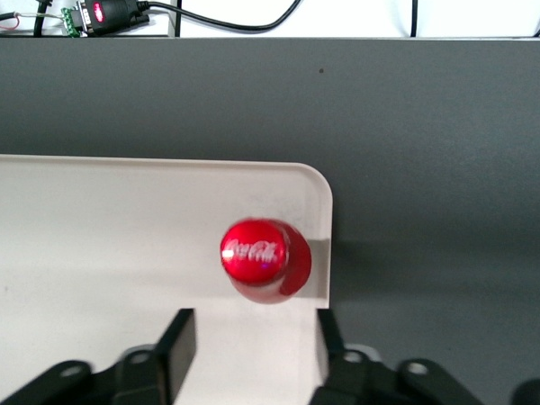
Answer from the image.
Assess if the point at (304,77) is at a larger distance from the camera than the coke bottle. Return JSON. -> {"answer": true}
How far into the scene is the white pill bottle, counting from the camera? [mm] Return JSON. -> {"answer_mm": null}
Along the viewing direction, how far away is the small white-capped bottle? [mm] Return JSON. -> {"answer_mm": null}
